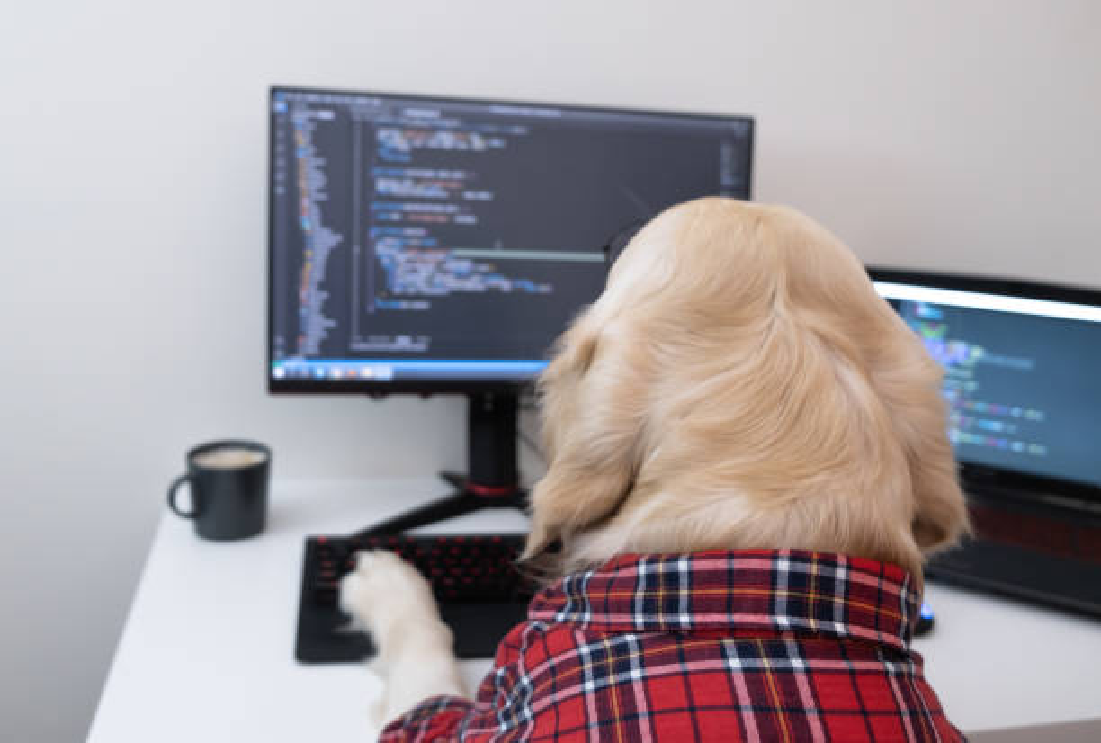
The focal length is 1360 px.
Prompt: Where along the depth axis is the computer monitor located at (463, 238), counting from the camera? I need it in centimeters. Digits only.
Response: 143.3

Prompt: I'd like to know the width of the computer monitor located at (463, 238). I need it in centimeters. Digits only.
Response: 53.9

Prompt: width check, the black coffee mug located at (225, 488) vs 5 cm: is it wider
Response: yes

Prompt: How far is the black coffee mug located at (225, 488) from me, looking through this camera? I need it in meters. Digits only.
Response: 1.373

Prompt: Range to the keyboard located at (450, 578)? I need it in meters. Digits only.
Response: 1.321

